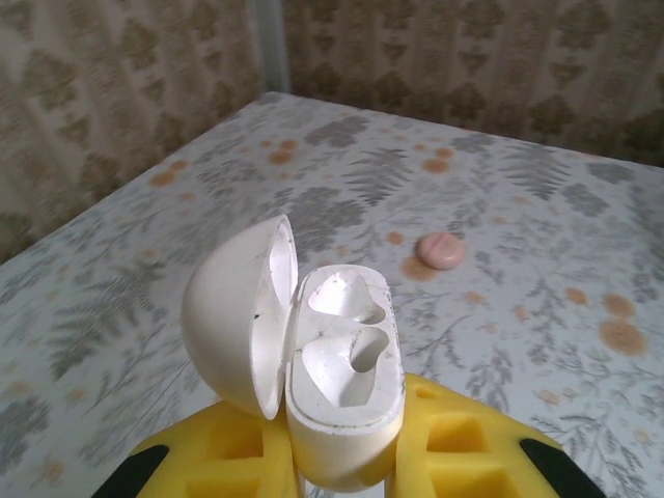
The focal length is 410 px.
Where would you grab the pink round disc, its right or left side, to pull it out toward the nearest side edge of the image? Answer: Right
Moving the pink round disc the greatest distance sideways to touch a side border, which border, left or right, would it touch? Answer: Left
